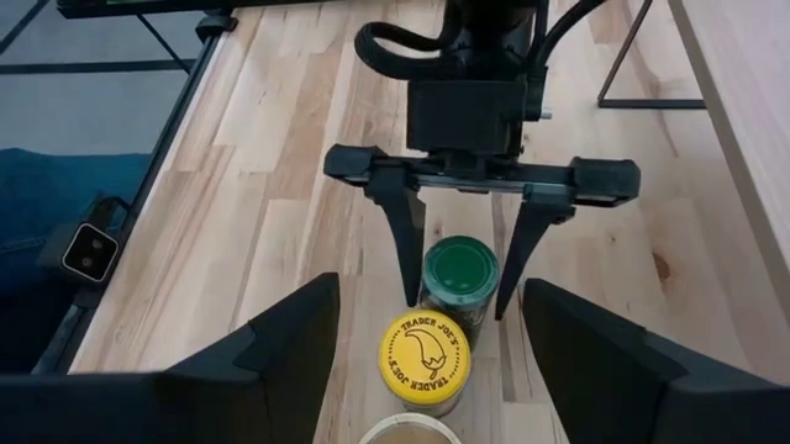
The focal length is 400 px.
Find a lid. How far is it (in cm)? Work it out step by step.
Pixel: (424, 349)
Endpoints: (424, 310), (424, 405)
Size in pixels = 405 - 310 = 95 px
Real size ≈ 4.8 cm
Distance from the camera = focal length × real size / size in pixels = 400 × 4.8 / 95 = 20.2 cm
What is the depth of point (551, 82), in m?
0.450
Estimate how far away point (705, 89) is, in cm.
24.1
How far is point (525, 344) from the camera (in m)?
0.312
